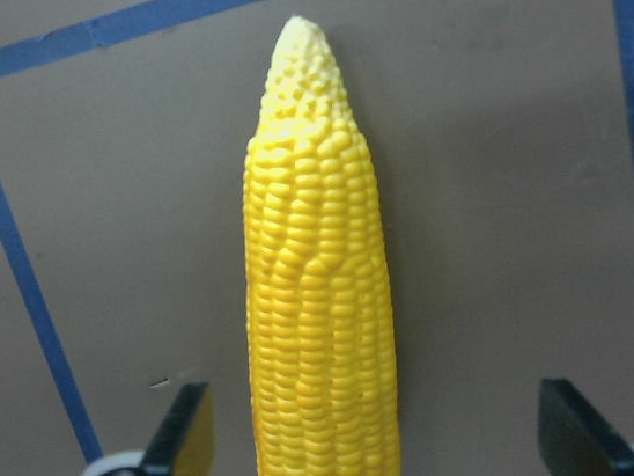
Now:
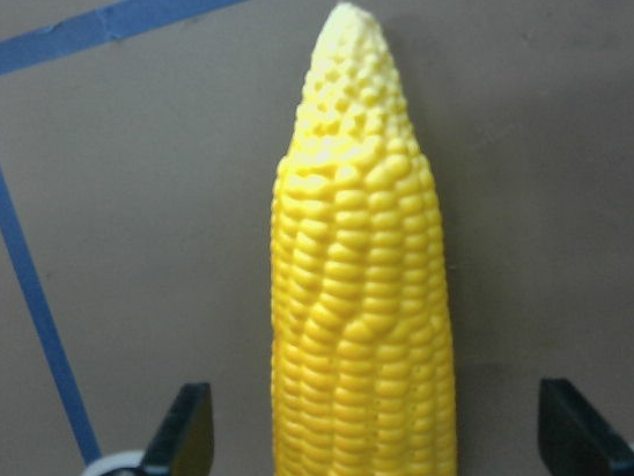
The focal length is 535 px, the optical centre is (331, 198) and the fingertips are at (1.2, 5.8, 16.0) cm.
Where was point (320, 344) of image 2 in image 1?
[286, 280]
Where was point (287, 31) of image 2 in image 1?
[249, 39]
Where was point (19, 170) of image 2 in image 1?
[10, 163]
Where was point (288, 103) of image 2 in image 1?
[252, 98]
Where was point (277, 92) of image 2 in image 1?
[241, 88]
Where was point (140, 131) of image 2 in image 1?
[123, 124]
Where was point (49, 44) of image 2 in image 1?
[40, 51]
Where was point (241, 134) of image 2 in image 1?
[212, 124]
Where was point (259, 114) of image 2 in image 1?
[227, 107]
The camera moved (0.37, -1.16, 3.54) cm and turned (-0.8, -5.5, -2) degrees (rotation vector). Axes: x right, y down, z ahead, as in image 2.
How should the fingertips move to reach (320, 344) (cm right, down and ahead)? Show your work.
Same point in image 1: (286, 280)
Lens distortion: small
Corrected for the turn = (286, 280) rotated by (0.8, 5.5, 2) degrees = (335, 271)
Disparity in y = 271 − 344 = -73 px
Pixels from centre = 271 − 198 = 73 px
Depth = (focal length × move down − pixels from centre × move ahead) ÷ disparity = (535 × (-1.16) − 73 × 3.54) ÷ (-73) = (-620.6 − 258.42) ÷ (-73) = -879.02 ÷ (-73) = 12.0 cm
Right of the camera = (x − centre x) × depth ÷ focal length = (320 − 331) × 12.0 ÷ 535 = -0.2 cm
Down from the camera = (y − centre y) × depth ÷ focal length = (344 − 198) × 12.0 ÷ 535 = 3.3 cm
Offset = (right, down, depth) − fingertips = (-0.2, 3.3, 12.0) − (1.2, 5.8, 16.0) = (-1.4, -2.5, -4.0) cm
Between the fingers? no
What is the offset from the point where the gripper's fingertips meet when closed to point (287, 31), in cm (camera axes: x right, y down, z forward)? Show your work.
Same point in image 1: (249, 39)
Lens distortion: small
Corrected for the turn = (249, 39) rotated by (0.8, 5.5, 2) degrees = (306, 31)
Disparity in x = 306 − 287 = 19 px
Pixels from centre = 306 − 331 = -25 px
Depth = (focal length × move right − pixels from centre × move ahead) ÷ disparity = (535 × 0.37 − (-25) × 3.54) ÷ 19 = (197.95 − (-88.5)) ÷ 19 = 286.45 ÷ 19 = 15.1 cm
Right of the camera = (x − centre x) × depth ÷ focal length = (287 − 331) × 15.1 ÷ 535 = -1.2 cm
Down from the camera = (y − centre y) × depth ÷ focal length = (31 − 198) × 15.1 ÷ 535 = -4.7 cm
Offset = (right, down, depth) − fingertips = (-1.2, -4.7, 15.1) − (1.2, 5.8, 16.0) = (-2.4, -10.5, -0.9) cm
Between the fingers? no
